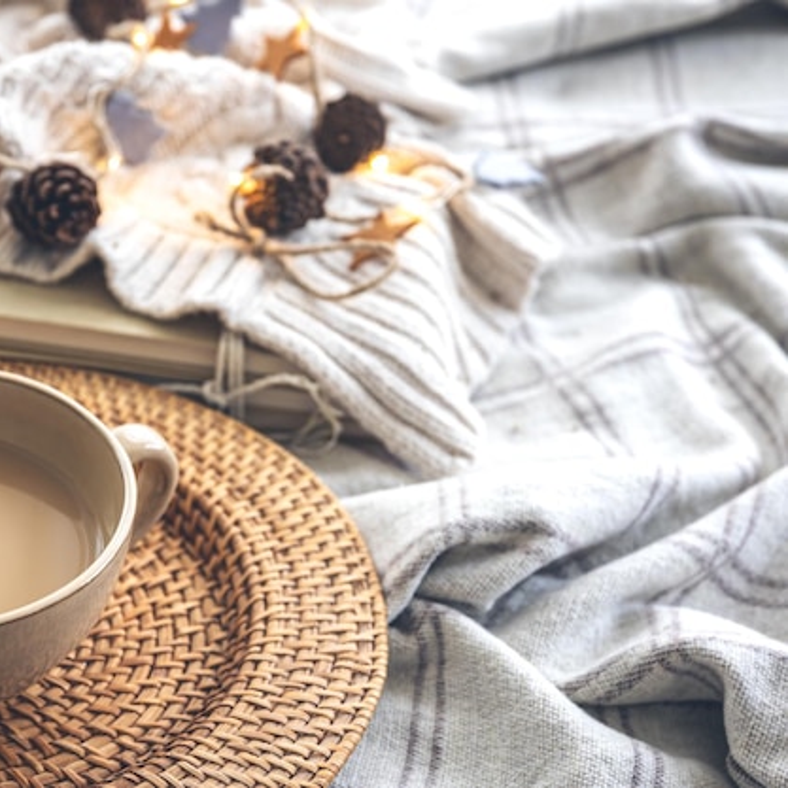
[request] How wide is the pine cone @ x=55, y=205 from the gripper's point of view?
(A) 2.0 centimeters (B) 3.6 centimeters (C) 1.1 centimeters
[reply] B
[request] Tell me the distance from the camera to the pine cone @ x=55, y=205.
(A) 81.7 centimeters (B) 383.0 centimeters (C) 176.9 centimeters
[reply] A
